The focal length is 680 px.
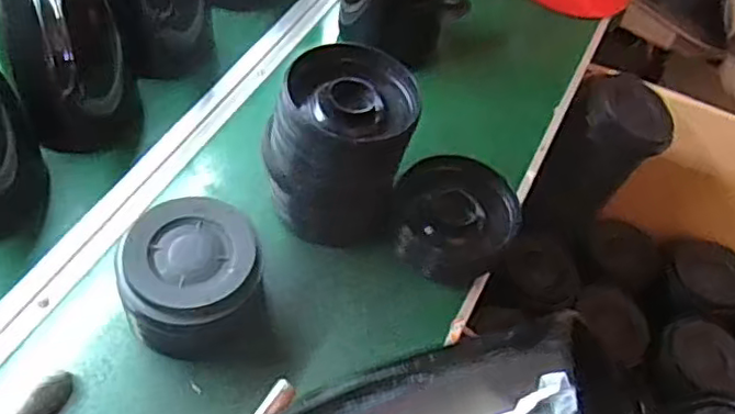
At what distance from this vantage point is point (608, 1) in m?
0.951

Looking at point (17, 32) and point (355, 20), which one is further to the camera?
point (355, 20)

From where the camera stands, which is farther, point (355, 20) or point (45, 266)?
point (355, 20)

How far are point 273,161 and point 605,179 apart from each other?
0.520 metres

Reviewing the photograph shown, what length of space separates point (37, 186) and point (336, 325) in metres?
0.337

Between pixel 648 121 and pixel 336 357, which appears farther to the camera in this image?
pixel 648 121

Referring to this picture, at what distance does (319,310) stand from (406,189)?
0.143 metres

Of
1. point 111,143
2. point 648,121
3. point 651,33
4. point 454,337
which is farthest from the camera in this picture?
point 651,33

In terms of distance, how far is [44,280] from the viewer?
2.027 feet

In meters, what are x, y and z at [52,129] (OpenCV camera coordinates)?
(-0.334, -0.082, 0.701)

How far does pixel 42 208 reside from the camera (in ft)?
2.253

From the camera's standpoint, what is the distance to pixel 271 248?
664 mm

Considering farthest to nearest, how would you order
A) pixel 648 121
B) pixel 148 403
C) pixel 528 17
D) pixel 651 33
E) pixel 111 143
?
pixel 651 33 → pixel 528 17 → pixel 648 121 → pixel 111 143 → pixel 148 403

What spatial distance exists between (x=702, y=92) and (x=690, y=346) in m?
0.872

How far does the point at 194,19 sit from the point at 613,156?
0.568 metres

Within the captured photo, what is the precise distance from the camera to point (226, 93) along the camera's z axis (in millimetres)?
780

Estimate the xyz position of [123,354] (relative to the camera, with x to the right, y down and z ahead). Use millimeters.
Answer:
(-217, 130, 596)

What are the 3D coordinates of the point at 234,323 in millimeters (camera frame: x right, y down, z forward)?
(-124, 108, 626)

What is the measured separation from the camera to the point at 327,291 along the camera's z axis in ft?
2.137

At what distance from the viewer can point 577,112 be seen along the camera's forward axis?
880 millimetres

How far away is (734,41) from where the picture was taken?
1324mm

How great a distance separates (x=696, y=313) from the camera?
1.005m

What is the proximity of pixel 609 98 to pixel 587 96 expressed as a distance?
33 millimetres
